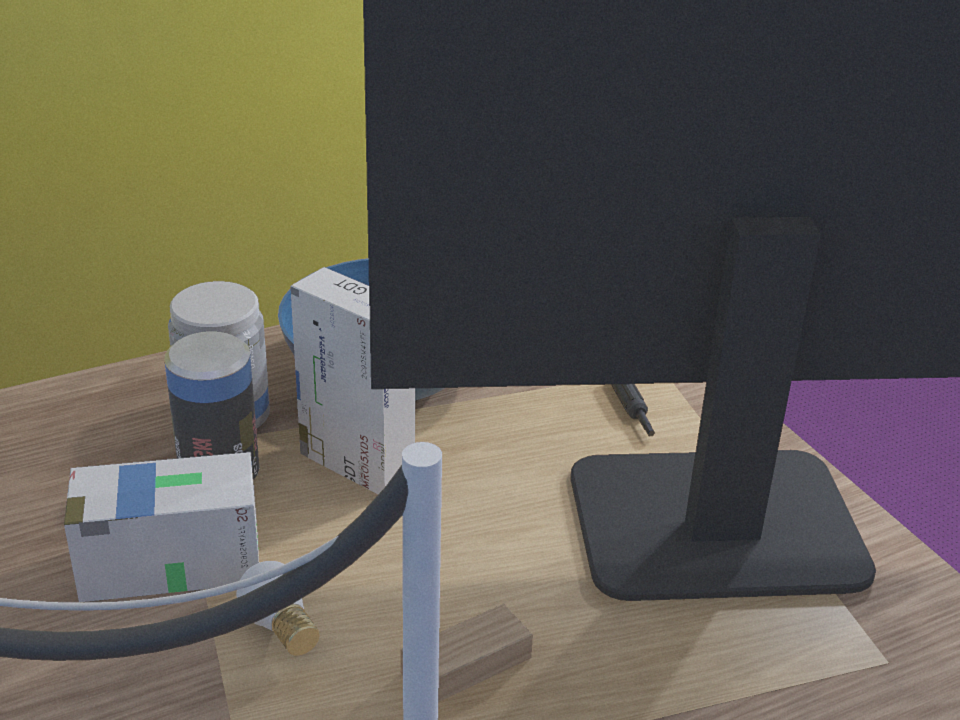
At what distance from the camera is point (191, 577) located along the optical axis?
37.58 inches

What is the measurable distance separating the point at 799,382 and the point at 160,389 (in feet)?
6.41

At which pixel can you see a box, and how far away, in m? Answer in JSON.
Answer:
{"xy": [340, 384], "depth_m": 1.028}

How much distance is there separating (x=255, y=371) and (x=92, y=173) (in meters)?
0.40

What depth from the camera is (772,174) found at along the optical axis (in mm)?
867

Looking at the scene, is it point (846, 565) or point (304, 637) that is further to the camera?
point (846, 565)

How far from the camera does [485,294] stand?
2.959 feet

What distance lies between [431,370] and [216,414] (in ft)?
0.62

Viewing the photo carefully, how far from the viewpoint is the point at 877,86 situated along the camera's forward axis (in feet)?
2.75

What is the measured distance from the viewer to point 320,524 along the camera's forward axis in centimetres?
102.9

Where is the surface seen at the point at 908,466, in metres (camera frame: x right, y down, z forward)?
(0.866, 0.215, 2.615)

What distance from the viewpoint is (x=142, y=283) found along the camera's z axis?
56.93 inches

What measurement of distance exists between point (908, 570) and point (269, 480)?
1.693 feet

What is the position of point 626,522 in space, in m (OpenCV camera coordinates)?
(0.116, 0.129, 1.027)

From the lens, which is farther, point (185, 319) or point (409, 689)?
point (185, 319)

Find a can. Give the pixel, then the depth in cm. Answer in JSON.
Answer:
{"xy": [212, 396], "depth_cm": 99.6}

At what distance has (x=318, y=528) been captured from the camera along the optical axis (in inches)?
40.35

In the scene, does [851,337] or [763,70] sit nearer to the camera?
[763,70]

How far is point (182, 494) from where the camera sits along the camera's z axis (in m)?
0.94
